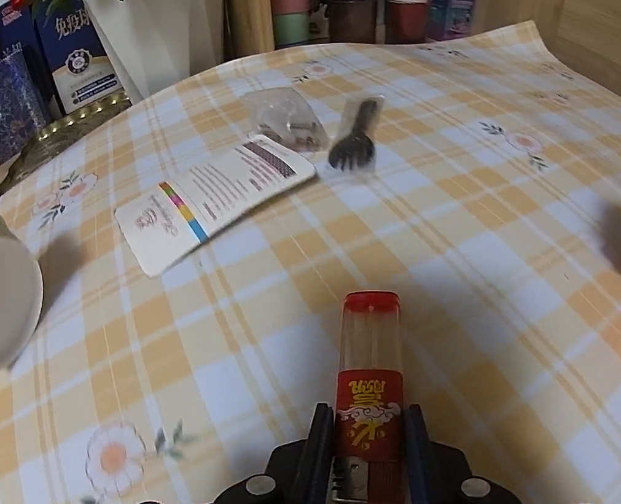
What distance is the lighter seen at x=370, y=402 from the camera at, in cm? Digits only. -> 11.6
Depth to the checked tabletop seen at x=492, y=255, please. Answer in cm. Digits only. -> 17.1
depth from camera for the point at x=300, y=475
Answer in cm. Digits only. -> 7.8
What distance separates the point at x=412, y=60 from the camera, in cm? Digits only. -> 38.4
